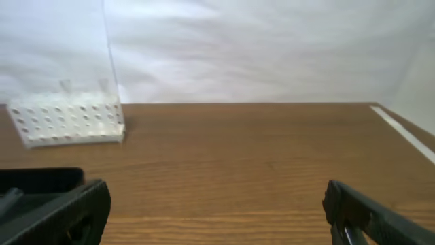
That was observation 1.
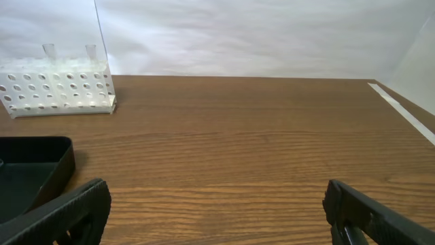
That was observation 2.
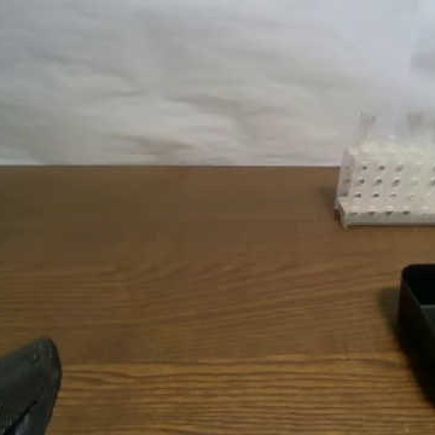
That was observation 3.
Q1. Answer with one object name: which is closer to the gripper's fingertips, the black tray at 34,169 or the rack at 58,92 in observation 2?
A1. black tray

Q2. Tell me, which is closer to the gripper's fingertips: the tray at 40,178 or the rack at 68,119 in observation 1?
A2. tray

